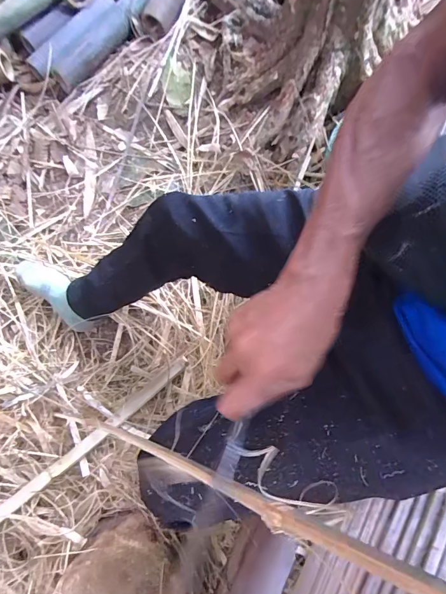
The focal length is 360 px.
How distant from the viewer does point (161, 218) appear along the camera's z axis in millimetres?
594

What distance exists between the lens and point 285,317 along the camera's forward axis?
11.72 inches

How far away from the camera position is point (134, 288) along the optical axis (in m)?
0.757

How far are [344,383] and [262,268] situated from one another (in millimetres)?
200

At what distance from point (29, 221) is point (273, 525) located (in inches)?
38.95

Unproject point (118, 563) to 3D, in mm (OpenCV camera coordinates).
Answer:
(-193, 493, 598)

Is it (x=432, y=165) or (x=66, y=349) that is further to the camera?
(x=66, y=349)

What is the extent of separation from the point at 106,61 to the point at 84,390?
3.025 ft

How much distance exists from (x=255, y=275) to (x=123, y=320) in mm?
458

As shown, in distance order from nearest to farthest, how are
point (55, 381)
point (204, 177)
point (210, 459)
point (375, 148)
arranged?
point (375, 148), point (210, 459), point (55, 381), point (204, 177)

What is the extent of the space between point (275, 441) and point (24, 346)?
2.509ft

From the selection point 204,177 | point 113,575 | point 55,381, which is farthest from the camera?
point 204,177

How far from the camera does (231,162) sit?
0.956 metres

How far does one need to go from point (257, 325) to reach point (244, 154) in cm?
75.6

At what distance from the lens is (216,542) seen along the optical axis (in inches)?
25.84

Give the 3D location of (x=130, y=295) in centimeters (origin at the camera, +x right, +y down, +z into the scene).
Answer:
(-20.6, 0.2, 78.5)

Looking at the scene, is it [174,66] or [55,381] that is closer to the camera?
[55,381]

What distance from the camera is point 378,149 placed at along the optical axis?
0.331 meters

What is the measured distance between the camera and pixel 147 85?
3.481 ft

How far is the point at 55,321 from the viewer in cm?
89.6

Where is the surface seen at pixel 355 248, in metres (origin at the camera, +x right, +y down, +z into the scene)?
(0.110, -0.038, 0.319)

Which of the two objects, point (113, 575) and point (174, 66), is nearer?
point (113, 575)

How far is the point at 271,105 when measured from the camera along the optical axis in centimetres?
98.5
